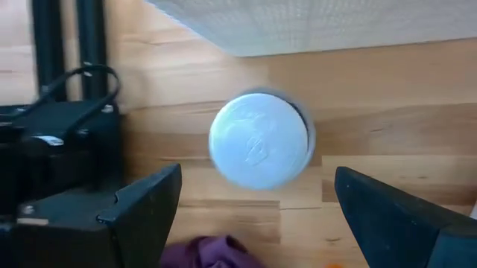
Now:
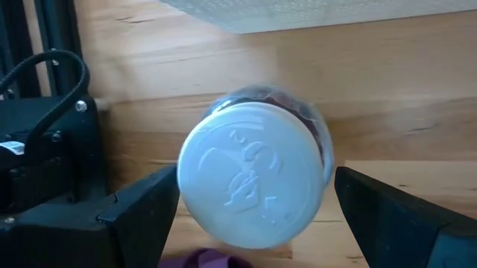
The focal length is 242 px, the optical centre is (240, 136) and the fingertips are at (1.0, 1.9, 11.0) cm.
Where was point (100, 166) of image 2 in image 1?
[117, 162]
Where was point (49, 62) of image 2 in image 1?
[84, 74]
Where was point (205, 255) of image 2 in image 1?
[205, 241]
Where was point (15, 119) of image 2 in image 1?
[50, 118]
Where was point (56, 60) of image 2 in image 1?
[89, 72]
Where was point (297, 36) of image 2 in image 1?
[284, 59]
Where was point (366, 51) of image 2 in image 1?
[337, 71]
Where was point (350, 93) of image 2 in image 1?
[325, 102]
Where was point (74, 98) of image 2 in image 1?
[106, 100]
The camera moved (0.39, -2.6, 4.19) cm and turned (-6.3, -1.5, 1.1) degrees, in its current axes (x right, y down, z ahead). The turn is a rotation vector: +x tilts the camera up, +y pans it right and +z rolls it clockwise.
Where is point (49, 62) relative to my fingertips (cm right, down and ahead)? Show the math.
In image 1: (84, 74)
Lens distortion: small
Without the rotation = (84, 74) rotated by (6.3, 1.5, -1.1) degrees = (86, 49)
Parallax in x = 86 - 49 = 37 px
Pixels from centre = 86 - 240 = -154 px
Depth = (focal length * move right - pixels from centre * move ahead) / parallax = (242 * 0.39 - (-154) * 4.19) / 37 = (94.38 - (-645.26)) / 37 = 739.64 / 37 = 20.0 cm
Right of the camera: about -16.0 cm
Down from the camera: about -6.2 cm
From the fingertips = (right, down, depth) - fingertips = (-16.0, -6.2, 20.0) - (1.0, 1.9, 11.0) = (-17.0, -8.1, 9.0) cm
Between the fingers? no
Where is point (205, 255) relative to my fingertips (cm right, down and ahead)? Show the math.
In image 1: (205, 241)
Lens distortion: small
Without the rotation = (205, 241) rotated by (6.3, 1.5, -1.1) degrees = (214, 211)
Parallax in y = 211 - 255 = -44 px
Pixels from centre = 211 - 136 = 75 px
Depth = (focal length * move down - pixels from centre * move ahead) / parallax = (242 * (-2.6) - 75 * 4.19) / (-44) = (-629.2 - 314.25) / (-44) = -943.45 / (-44) = 21.4 cm
Right of the camera: about -3.1 cm
Down from the camera: about 10.7 cm
From the fingertips = (right, down, depth) - fingertips = (-3.1, 10.7, 21.4) - (1.0, 1.9, 11.0) = (-4.1, 8.8, 10.4) cm
Between the fingers? no
